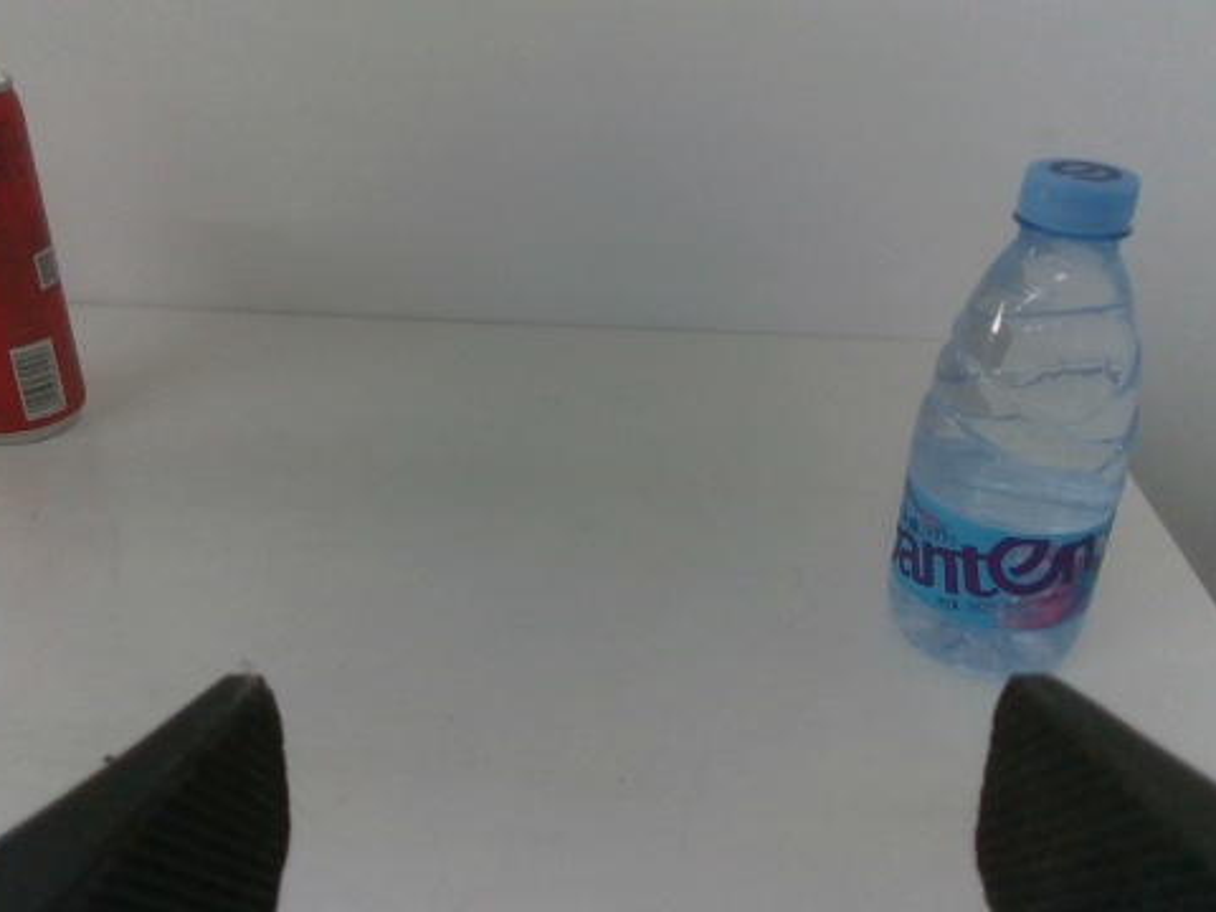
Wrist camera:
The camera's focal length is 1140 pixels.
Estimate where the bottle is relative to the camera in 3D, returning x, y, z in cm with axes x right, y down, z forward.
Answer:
(14.1, -1.4, 34.6)
